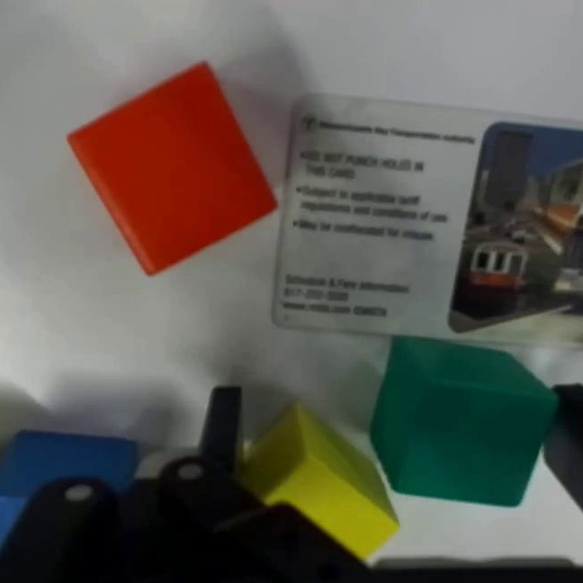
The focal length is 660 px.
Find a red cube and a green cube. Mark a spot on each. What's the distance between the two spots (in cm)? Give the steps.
Red cube: pixel (174, 171), depth ≈ 11.8 cm
Green cube: pixel (464, 423), depth ≈ 14.0 cm
Gap in the image plane ≈ 7.6 cm
Depth gap = 14.0 - 11.8 = 2.2 cm
Straight-line distance = √(gap in the image plane² + depth gap²) = √(7.6² + 2.2²) = 7.9 cm
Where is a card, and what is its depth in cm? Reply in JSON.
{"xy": [460, 220], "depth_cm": 15.4}
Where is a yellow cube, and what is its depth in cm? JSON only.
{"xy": [320, 485], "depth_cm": 14.3}
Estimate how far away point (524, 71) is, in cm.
14.4
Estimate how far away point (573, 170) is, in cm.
15.1
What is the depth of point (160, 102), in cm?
11.5
